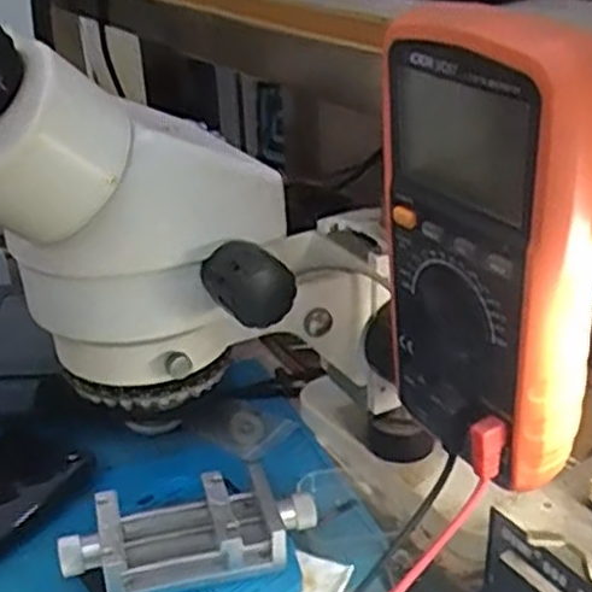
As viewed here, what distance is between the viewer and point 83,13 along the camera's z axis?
0.77 m

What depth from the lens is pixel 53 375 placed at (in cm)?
57.5

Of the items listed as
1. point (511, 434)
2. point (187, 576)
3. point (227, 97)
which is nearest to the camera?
point (511, 434)

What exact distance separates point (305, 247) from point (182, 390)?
0.12 metres

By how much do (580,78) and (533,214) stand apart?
4.4cm

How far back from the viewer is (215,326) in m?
0.40

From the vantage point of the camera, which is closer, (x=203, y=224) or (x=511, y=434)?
(x=511, y=434)

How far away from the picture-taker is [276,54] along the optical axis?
0.93 metres

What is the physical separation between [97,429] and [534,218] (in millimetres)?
406

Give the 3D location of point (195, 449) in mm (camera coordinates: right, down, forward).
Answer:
(-70, 107, 587)

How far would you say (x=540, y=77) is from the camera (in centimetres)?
25.5

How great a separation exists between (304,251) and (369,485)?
0.17m

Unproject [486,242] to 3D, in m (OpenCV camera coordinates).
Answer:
(0.067, -0.018, 0.301)

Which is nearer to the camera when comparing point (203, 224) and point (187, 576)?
point (203, 224)

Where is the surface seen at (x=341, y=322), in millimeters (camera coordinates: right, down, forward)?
(24, 14, 453)

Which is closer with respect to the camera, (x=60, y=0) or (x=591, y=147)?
(x=591, y=147)

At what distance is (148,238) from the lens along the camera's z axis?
1.156 ft

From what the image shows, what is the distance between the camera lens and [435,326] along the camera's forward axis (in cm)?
35.4

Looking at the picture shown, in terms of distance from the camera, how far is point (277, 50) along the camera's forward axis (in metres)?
0.93

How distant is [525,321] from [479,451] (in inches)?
2.51

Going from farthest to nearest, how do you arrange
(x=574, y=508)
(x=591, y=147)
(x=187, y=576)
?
(x=187, y=576)
(x=574, y=508)
(x=591, y=147)

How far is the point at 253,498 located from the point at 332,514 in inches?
2.55

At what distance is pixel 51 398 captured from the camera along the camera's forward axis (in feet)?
1.92
